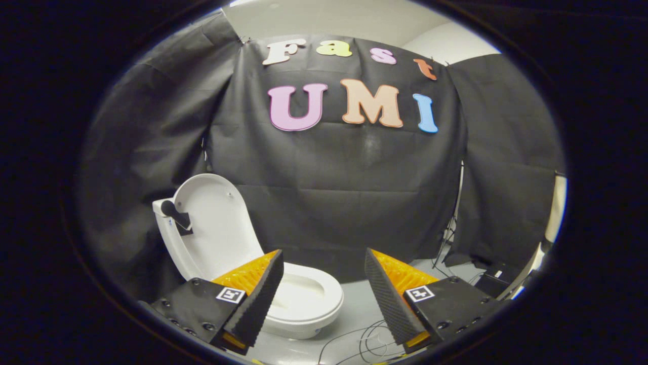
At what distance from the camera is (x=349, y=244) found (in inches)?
33.82

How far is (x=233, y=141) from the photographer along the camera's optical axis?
751mm

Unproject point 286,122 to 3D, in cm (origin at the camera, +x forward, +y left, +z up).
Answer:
(75.3, 20.7, 38.3)

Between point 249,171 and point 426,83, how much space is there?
4.196 ft

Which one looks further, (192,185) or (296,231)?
(296,231)

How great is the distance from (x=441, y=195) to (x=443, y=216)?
0.635ft

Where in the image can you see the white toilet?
(298, 304)

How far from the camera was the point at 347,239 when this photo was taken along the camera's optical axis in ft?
2.794

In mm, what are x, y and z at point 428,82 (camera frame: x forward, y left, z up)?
(739, -687, 837)

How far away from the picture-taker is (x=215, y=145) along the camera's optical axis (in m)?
0.730

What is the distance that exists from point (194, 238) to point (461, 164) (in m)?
1.482

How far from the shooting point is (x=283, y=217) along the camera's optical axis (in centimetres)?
81.9

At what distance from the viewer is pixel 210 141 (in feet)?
2.354

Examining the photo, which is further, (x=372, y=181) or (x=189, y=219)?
(x=372, y=181)

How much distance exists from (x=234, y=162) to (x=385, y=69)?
1086mm

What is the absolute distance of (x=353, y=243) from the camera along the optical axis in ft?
2.819

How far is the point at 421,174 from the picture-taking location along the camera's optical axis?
0.825 meters

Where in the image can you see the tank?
[164, 223]

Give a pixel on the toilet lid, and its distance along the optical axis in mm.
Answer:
[217,223], 506 mm

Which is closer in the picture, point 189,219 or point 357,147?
point 189,219

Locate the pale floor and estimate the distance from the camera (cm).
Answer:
[364,304], 67.7 cm
